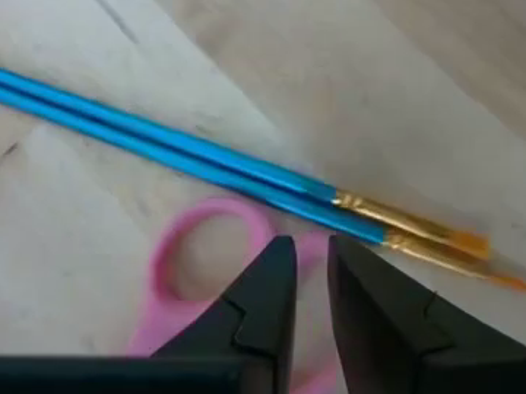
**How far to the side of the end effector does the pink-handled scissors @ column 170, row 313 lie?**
To be in line with the pink-handled scissors @ column 170, row 313, the fingertips should slide 3.7 cm to the left.

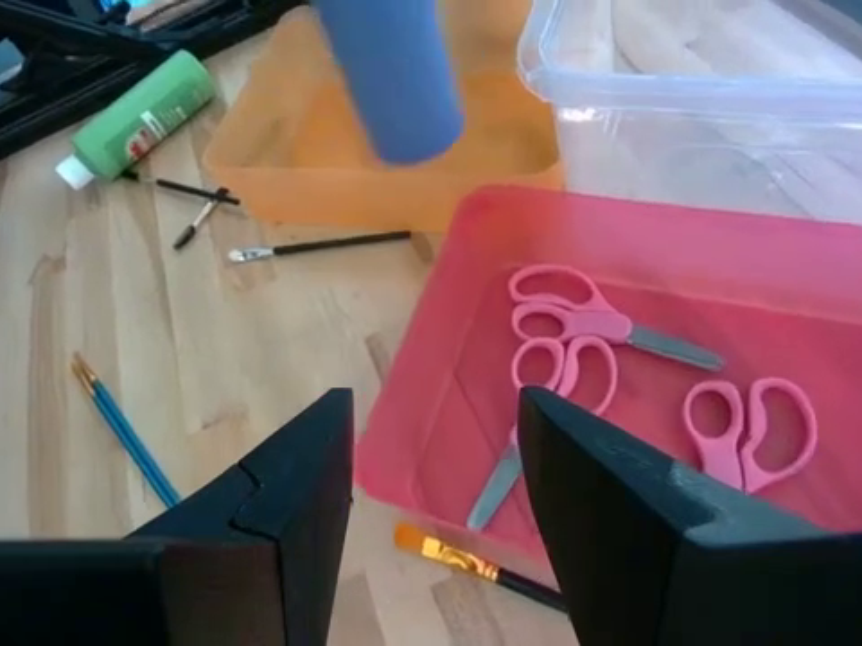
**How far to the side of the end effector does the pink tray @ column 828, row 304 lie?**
To be in line with the pink tray @ column 828, row 304, the fingertips should slide 21.9 cm to the right.

